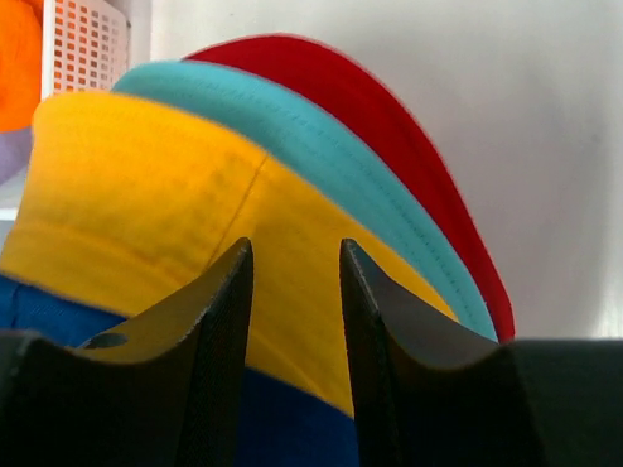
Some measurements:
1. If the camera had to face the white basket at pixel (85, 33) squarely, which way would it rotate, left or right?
left
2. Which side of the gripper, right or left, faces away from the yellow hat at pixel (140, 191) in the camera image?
right
